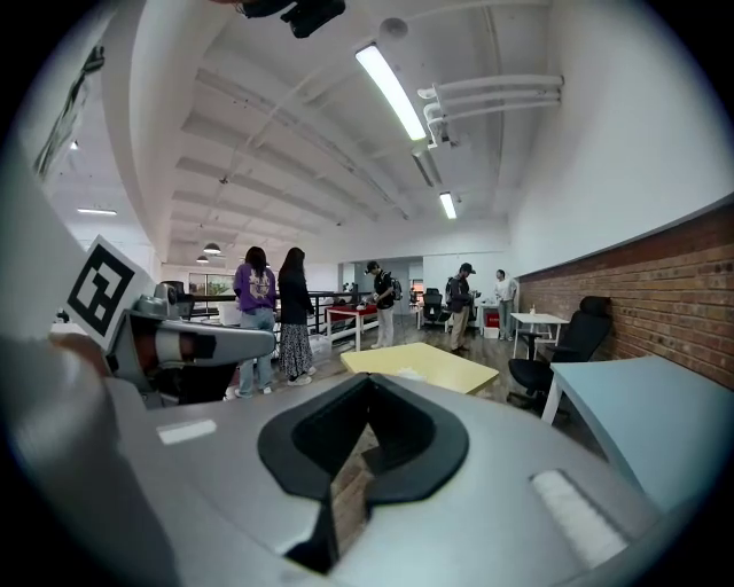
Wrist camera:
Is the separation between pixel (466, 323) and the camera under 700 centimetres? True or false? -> true
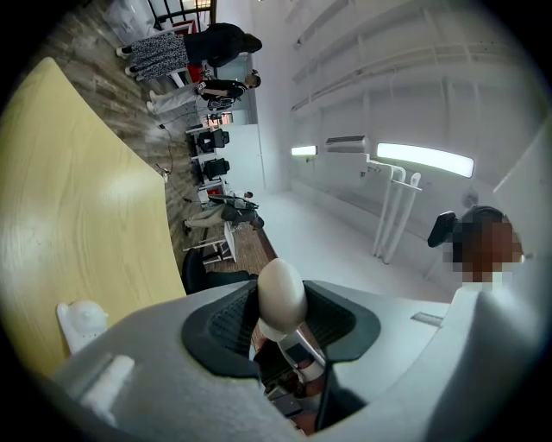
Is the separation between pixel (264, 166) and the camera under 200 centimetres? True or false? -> false
